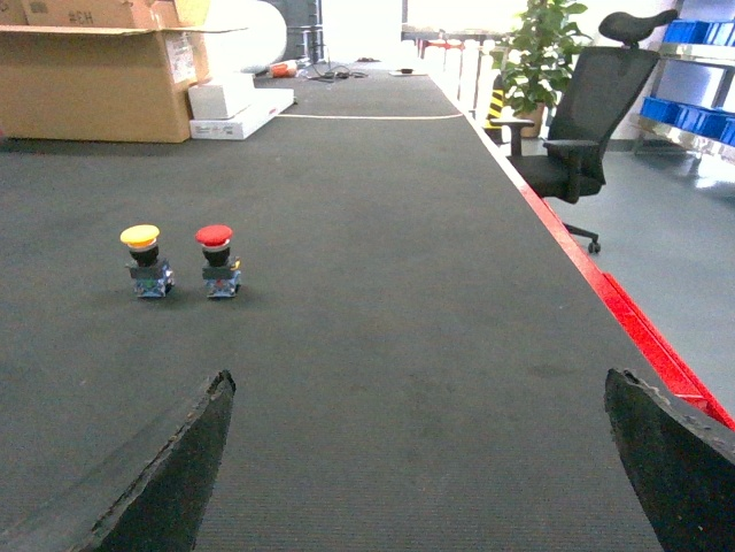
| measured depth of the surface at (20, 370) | 42.6 cm. |
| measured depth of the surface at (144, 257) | 50.8 cm. |
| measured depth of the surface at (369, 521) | 30.6 cm. |
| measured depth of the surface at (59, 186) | 87.1 cm. |
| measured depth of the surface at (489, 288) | 56.9 cm. |
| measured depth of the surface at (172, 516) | 7.7 cm. |
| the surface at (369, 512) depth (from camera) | 31.1 cm. |
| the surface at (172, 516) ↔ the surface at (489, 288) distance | 52.4 cm. |
